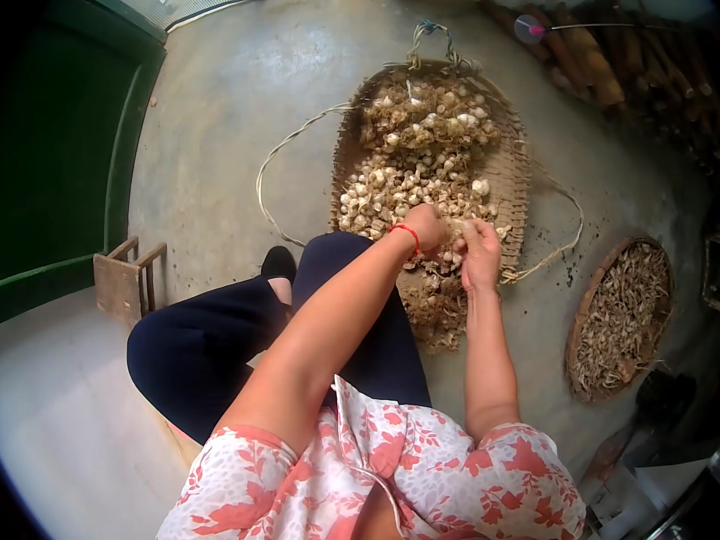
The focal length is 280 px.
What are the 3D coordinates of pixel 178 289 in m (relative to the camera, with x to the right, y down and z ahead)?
(-0.547, 0.060, 0.701)

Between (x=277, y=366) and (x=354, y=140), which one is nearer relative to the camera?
(x=277, y=366)

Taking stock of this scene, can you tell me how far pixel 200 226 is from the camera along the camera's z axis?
663mm

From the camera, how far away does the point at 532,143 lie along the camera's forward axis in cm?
55.4

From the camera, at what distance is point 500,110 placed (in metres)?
0.458

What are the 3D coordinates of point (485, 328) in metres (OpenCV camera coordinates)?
(0.192, 0.091, 0.388)

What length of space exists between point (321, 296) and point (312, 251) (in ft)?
0.461

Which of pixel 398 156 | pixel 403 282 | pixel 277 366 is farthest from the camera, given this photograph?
pixel 403 282

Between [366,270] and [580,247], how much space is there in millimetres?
665

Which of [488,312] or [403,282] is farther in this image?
[403,282]

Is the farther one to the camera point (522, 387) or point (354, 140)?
point (522, 387)

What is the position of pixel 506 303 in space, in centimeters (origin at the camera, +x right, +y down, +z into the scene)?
(37.8, 8.7, 64.3)

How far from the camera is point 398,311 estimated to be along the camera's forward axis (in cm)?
39.2

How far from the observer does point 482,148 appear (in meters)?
0.538

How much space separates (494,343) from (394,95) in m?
0.475

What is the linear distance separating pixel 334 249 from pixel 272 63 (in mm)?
575

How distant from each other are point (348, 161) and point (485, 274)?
349 mm

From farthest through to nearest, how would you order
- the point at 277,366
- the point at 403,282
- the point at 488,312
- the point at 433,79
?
1. the point at 403,282
2. the point at 433,79
3. the point at 488,312
4. the point at 277,366

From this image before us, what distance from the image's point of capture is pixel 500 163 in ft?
1.752

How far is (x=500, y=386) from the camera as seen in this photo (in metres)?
0.358

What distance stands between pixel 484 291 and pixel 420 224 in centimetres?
14.9

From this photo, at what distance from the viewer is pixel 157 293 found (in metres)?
0.714

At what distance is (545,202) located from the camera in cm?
57.3
